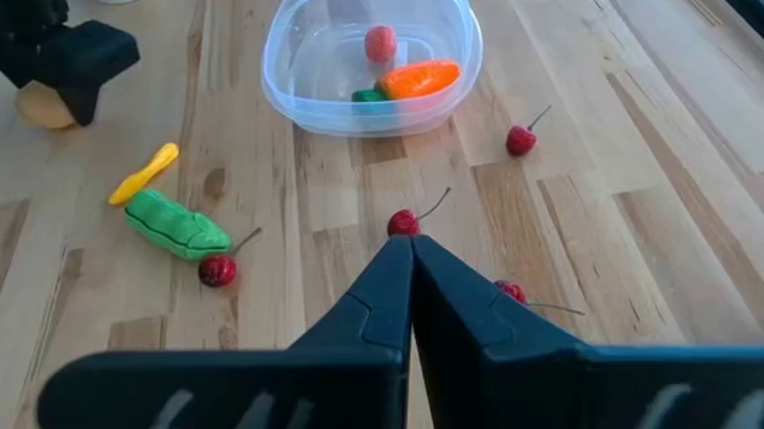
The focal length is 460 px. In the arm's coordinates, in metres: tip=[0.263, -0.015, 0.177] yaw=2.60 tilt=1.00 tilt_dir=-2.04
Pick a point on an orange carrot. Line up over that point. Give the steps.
Orange carrot: pixel (415, 79)
Spot straight below the gripper: (424, 408)
Offset right in the image: about 0.008 m
Offset up in the image: about 0.223 m
Image right, in the arm's axes = (cos(yaw), sin(yaw)) = (cos(2.60), sin(2.60)) = (-0.857, 0.516)
Image up, in the arm's axes = (-sin(yaw), cos(yaw)) = (-0.516, -0.857)
Move = offset right * image right + offset up * image up = 0.008 * (-0.857, 0.516) + 0.223 * (-0.516, -0.857) = (-0.122, -0.187) m
New position = tip + move = (0.263, -0.015) + (-0.122, -0.187) = (0.141, -0.202) m
Length of the move = sqrt((-0.122)^2 + (-0.187)^2) = 0.223 m
Lined up before moving (within 0.02 m)? 0.223 >= 0.02, so no
